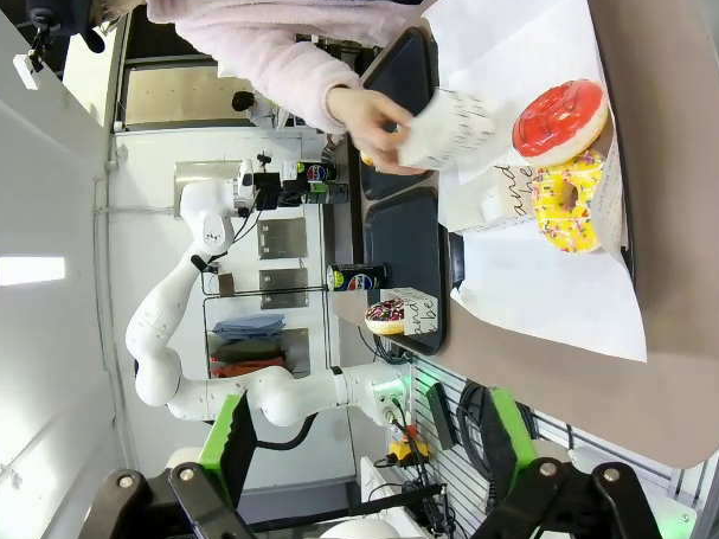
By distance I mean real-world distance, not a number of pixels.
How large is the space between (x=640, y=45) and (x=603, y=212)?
0.16 meters

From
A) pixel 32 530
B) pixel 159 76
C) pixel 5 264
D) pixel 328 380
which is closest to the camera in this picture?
pixel 328 380

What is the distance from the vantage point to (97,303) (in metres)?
3.46

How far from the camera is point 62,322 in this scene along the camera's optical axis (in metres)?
2.73

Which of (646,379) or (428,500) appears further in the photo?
(428,500)

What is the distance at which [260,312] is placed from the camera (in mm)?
4285

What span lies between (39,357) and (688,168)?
329.3 cm

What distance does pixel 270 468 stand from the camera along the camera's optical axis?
4.39 m

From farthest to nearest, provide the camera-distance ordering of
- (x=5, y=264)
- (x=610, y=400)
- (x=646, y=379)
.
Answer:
(x=5, y=264) > (x=610, y=400) > (x=646, y=379)

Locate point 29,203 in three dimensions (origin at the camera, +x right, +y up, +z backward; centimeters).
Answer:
(-233.8, 48.5, -237.4)

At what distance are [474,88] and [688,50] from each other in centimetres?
28.9

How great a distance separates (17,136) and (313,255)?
3.01 meters

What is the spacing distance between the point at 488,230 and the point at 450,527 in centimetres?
80.4

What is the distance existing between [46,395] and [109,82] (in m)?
3.06

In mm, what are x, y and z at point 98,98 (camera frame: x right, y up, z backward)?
(-2569, 1704, -3461)

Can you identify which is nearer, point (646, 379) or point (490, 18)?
point (646, 379)

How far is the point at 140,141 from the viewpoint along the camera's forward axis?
394.9 cm

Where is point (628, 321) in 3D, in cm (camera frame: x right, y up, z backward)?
(20.1, -3.8, -27.5)

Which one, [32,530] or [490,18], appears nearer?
[490,18]

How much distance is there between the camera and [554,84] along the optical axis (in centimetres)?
36.2

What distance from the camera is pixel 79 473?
251.9cm

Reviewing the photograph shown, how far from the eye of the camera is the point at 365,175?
3.087 feet

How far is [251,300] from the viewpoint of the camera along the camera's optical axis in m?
4.25
